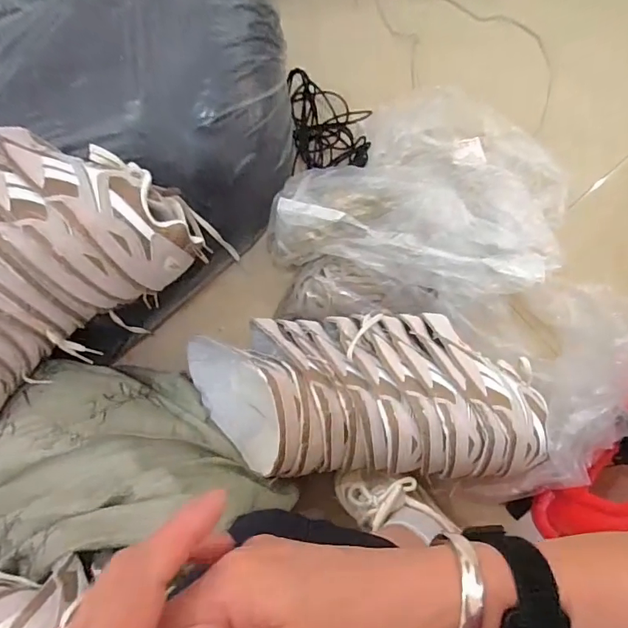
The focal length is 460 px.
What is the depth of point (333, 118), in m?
0.685
